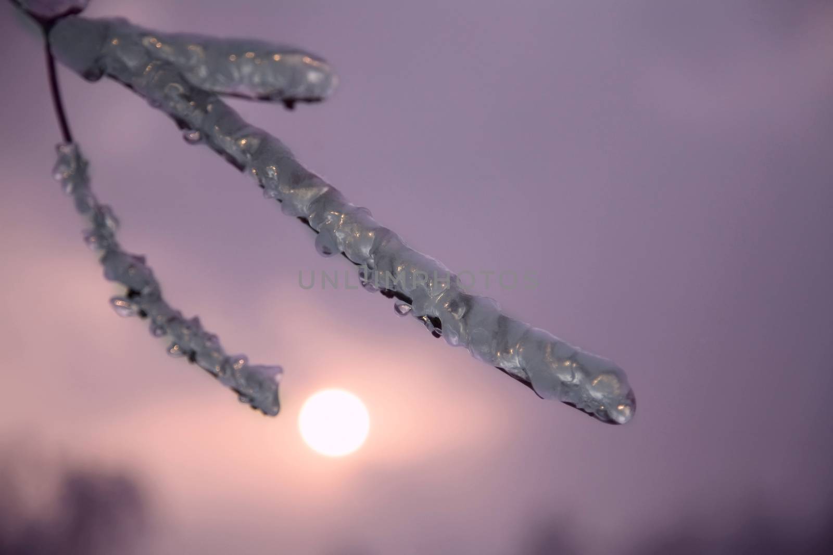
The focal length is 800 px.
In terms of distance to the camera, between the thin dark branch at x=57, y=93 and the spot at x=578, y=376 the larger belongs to the thin dark branch at x=57, y=93.
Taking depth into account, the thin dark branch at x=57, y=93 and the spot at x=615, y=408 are 5 inches apart.
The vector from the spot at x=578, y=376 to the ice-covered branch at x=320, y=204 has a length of 2 inches.
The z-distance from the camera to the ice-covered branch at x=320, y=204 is 6 inches.
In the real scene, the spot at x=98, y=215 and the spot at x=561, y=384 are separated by 4 inches, point to point.
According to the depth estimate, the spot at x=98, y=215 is 7 inches from the camera.
